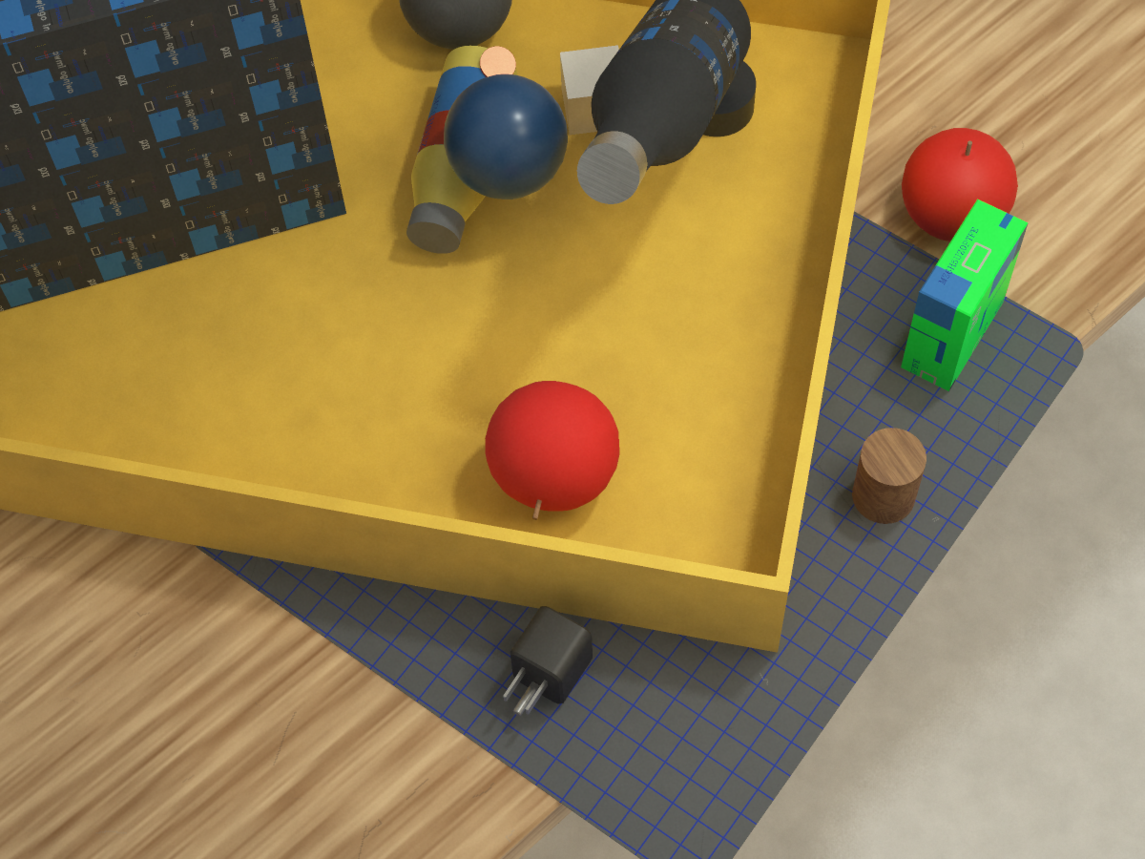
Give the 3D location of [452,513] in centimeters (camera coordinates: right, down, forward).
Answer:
(-6.2, 4.4, 104.1)

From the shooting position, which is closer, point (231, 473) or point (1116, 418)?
point (231, 473)

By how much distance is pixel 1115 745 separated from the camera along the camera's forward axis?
1.600 meters

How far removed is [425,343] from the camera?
109.0 cm

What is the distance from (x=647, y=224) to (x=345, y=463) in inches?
8.66

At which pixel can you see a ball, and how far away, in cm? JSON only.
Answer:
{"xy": [505, 136], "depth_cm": 104.2}

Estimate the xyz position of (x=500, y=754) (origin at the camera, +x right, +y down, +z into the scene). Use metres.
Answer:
(-0.035, 0.160, 0.981)

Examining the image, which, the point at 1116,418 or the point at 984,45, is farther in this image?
the point at 1116,418

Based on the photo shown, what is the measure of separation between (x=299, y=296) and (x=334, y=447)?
0.321ft

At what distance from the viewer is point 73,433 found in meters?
1.069

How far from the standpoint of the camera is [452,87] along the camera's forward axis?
1.121 m

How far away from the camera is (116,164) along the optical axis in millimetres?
1031

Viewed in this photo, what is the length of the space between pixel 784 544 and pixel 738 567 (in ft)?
0.253

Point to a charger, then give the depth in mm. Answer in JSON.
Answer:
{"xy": [549, 659], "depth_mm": 963}

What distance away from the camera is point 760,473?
41.25 inches

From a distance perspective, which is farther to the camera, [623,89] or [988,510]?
[988,510]

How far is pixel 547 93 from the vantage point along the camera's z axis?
1064mm

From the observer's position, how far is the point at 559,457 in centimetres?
98.6

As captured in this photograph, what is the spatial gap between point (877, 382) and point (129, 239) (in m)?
0.413
